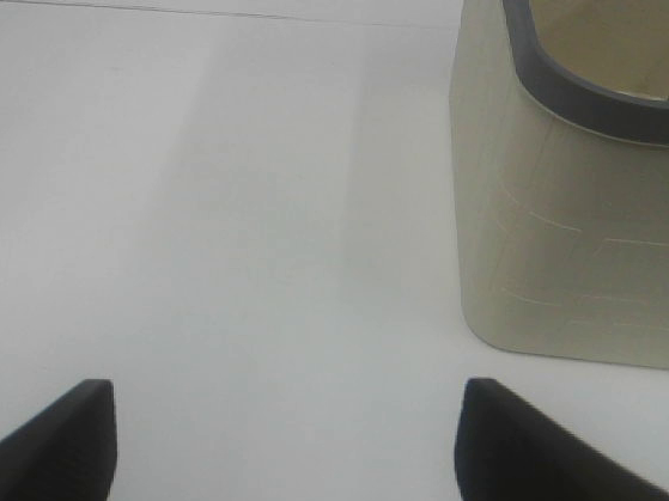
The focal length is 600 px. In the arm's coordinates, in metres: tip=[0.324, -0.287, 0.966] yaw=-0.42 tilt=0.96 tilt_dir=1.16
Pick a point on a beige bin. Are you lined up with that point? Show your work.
Beige bin: pixel (555, 239)
Going straight down, the gripper lands: below the image
Offset right in the image ≈ 0.139 m
Offset up in the image ≈ 0.139 m
Image right, in the arm's axes = (cos(yaw), sin(yaw)) = (cos(-0.42), sin(-0.42)) = (0.913, -0.408)
Image up, in the arm's axes = (-sin(yaw), cos(yaw)) = (0.408, 0.913)
Move = offset right * image right + offset up * image up = 0.139 * (0.913, -0.408) + 0.139 * (0.408, 0.913) = (0.184, 0.070) m
New position = tip + move = (0.324, -0.287) + (0.184, 0.070) = (0.508, -0.217) m
Distance to move = sqrt(0.184^2 + 0.070^2) = 0.197 m
Lined up (within 0.02 m)? 0.197 >= 0.02, so no
